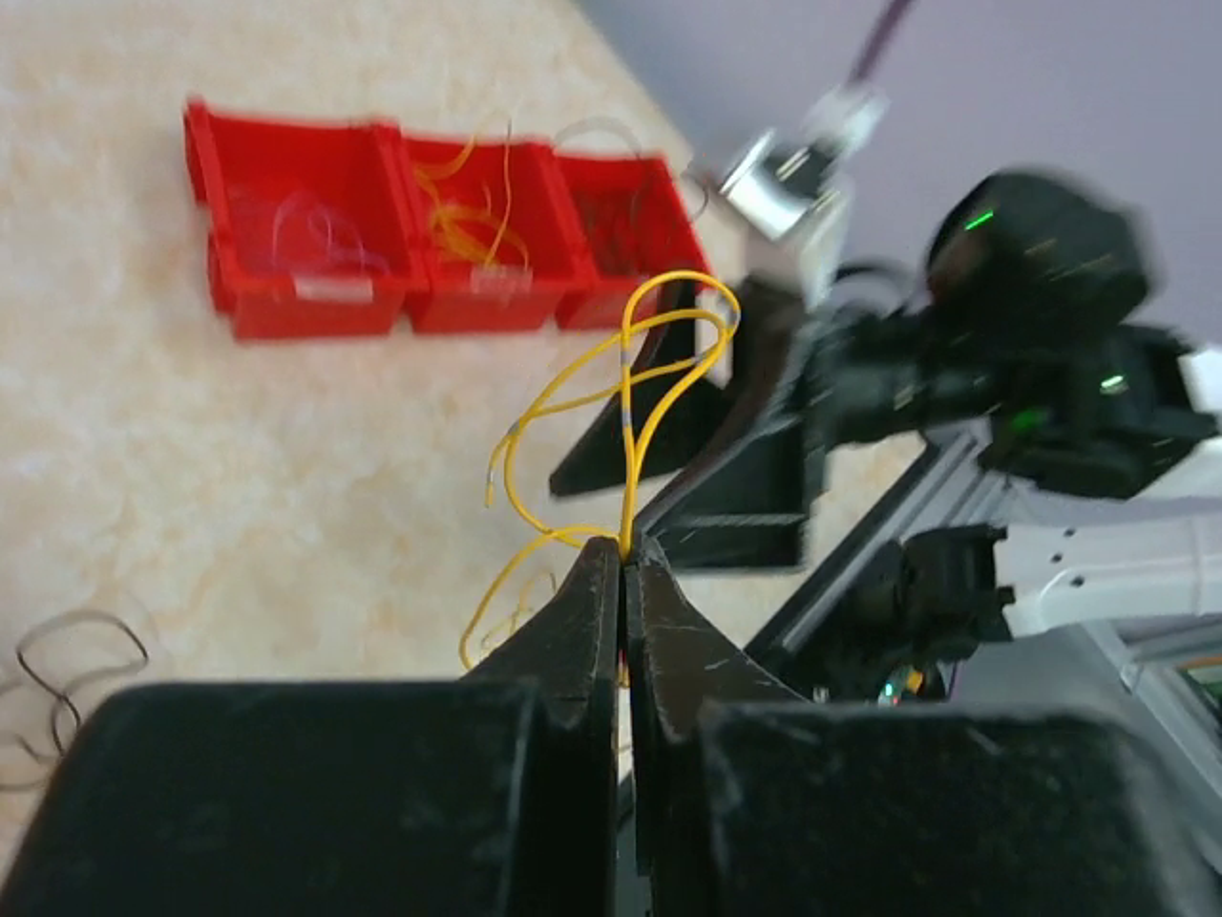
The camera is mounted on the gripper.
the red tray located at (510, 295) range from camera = 52.1cm
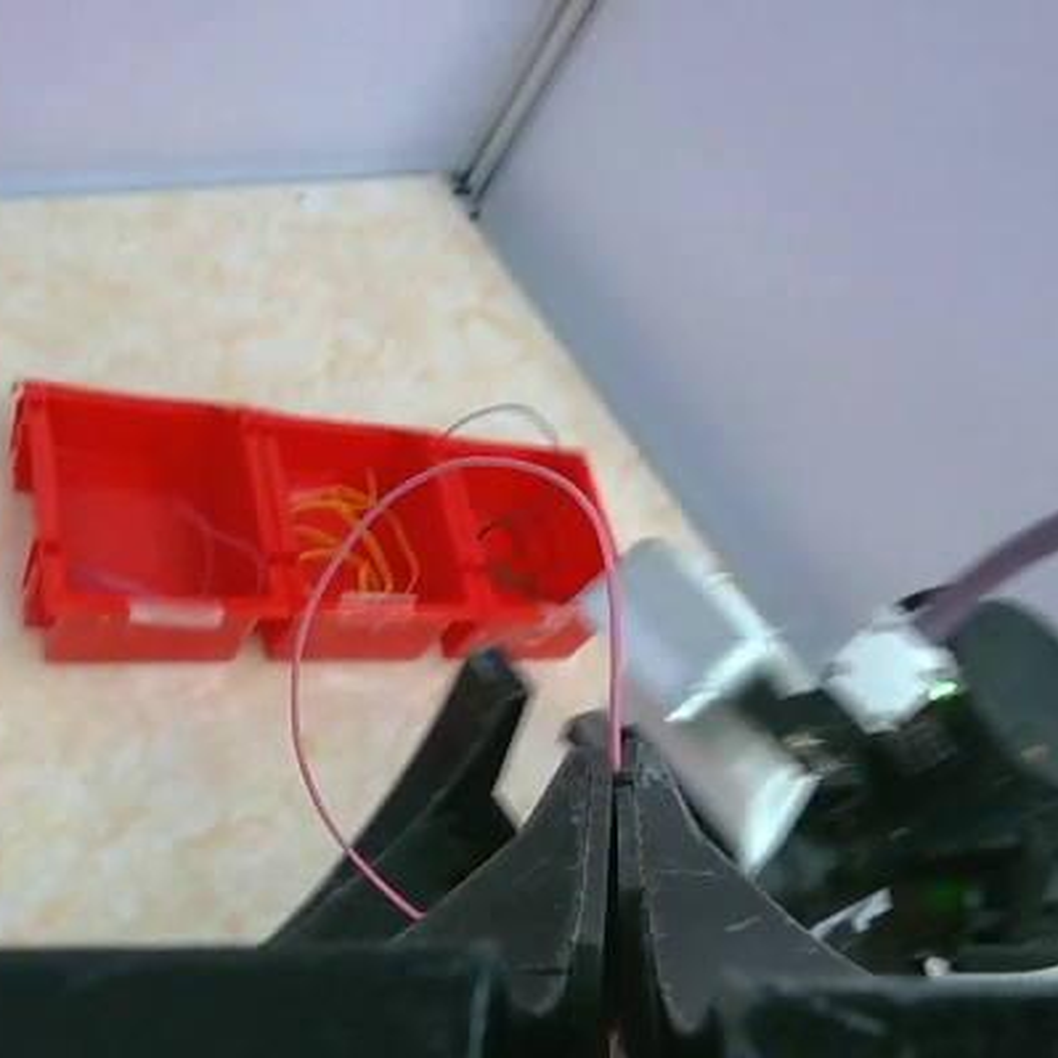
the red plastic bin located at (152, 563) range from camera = 61.8cm
